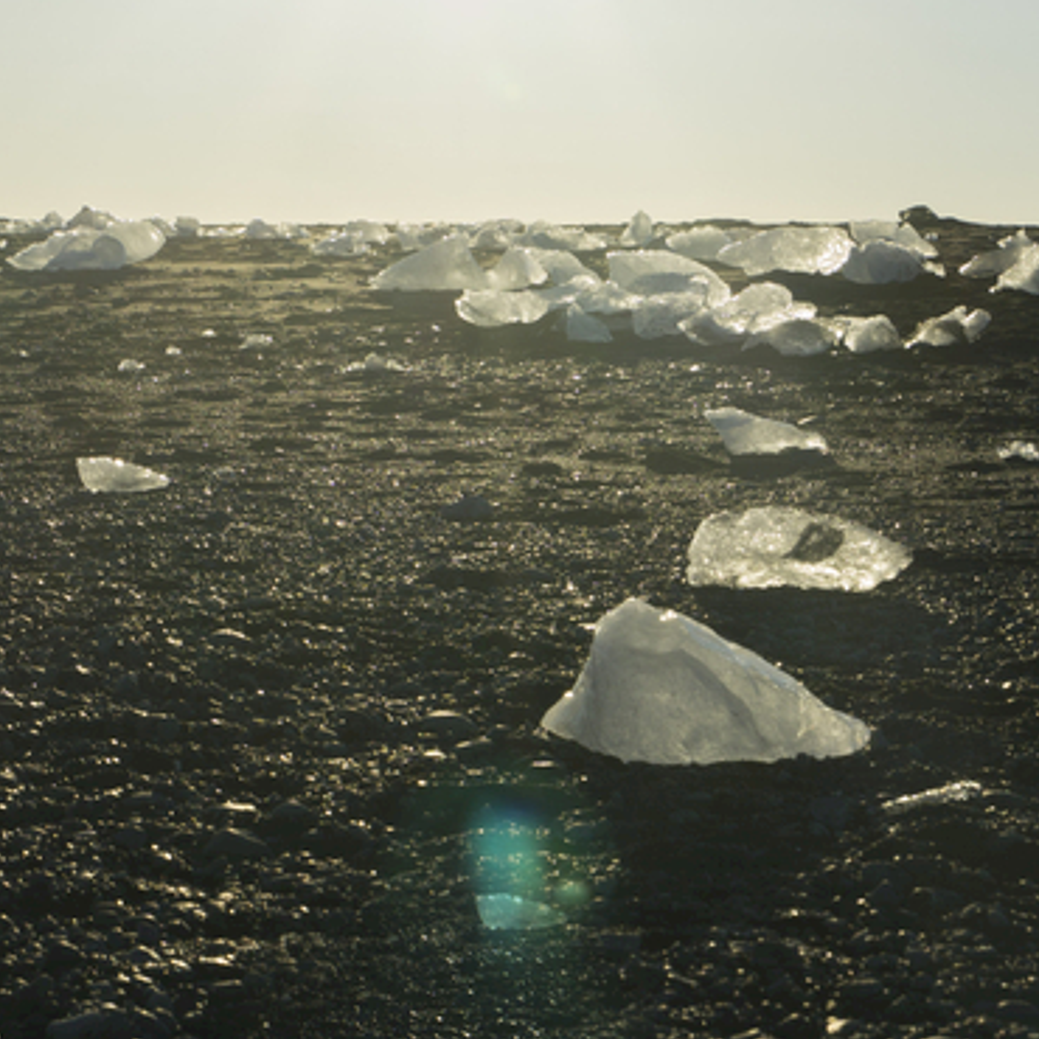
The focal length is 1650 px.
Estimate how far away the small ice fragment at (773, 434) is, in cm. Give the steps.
Endpoints: (704, 417), (826, 451)
True size ≈ 35.7 cm
Apparent size = sqrt((826 - 704)^2 + (451 - 417)^2) = 127 px
Depth = focal length * true size / apparent size = 1650 * 35.7 / 127 = 463.8 cm
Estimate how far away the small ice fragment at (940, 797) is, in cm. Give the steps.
Endpoints: (885, 809), (982, 785)
True size ≈ 13.0 cm
Apparent size = sqrt((982 - 885)^2 + (809 - 785)^2) = 100 px
Depth = focal length * true size / apparent size = 1650 * 13.0 / 100 = 214.5 cm
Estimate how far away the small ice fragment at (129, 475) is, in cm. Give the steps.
Endpoints: (78, 476), (167, 476)
True size ≈ 22.4 cm
Apparent size = 167 - 78 = 89 px
Depth = focal length * true size / apparent size = 1650 * 22.4 / 89 = 415.3 cm
